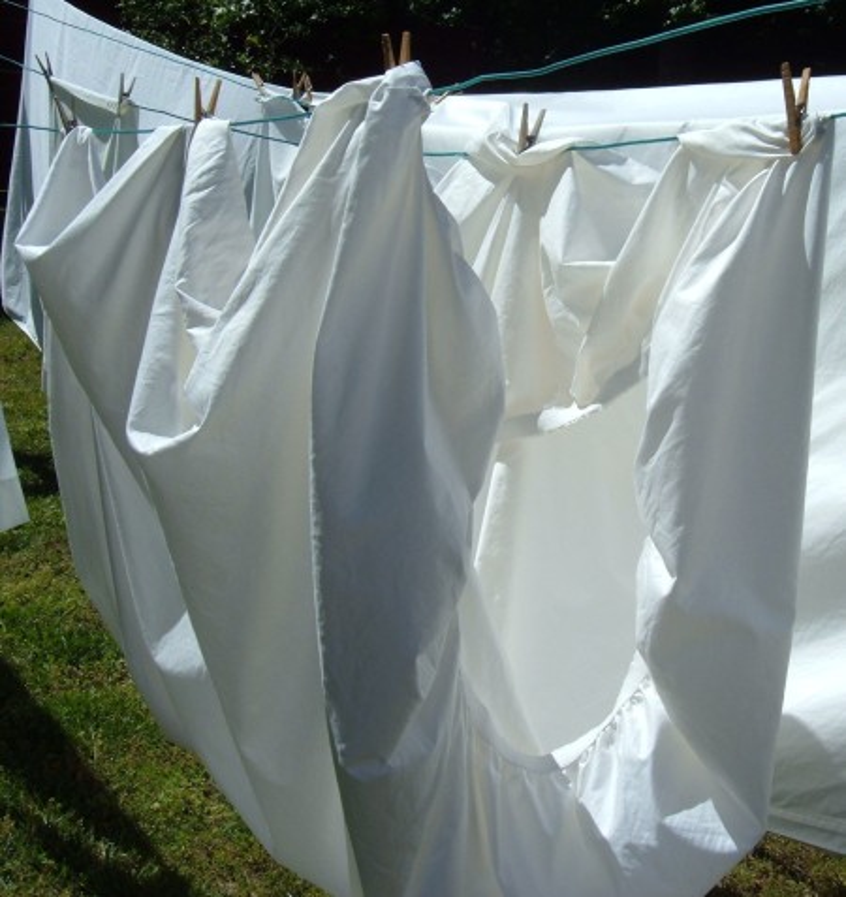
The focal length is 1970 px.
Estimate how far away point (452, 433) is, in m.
1.804
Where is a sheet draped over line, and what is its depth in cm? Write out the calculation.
Pixel: (219, 467)
Edge pixels: (162, 134), (574, 890)
Size in the image = √((574 - 162)² + (890 - 134)²) = 861 px
Actual size ≈ 81.1 cm
Distance = focal length × actual size / size in the image = 1970 × 81.1 / 861 = 185.6 cm
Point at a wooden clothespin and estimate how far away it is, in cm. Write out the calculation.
Pixel: (796, 106)
Edge pixels: (788, 62), (796, 155)
Size in the image = √((796 - 788)² + (155 - 62)²) = 93 px
Actual size ≈ 8.0 cm
Distance = focal length × actual size / size in the image = 1970 × 8.0 / 93 = 169.5 cm
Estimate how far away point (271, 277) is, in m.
1.846
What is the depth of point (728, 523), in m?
1.741
